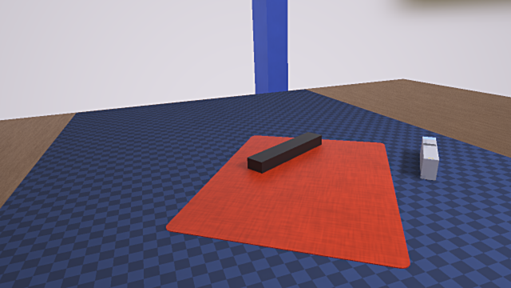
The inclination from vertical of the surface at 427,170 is 0 deg.
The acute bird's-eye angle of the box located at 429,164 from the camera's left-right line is 65 deg.
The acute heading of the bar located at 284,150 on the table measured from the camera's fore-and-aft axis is 45 deg.
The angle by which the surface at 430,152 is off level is 0 deg.
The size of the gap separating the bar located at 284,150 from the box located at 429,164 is 19 cm.
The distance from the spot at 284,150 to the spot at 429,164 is 24 cm.
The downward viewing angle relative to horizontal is 20 deg.
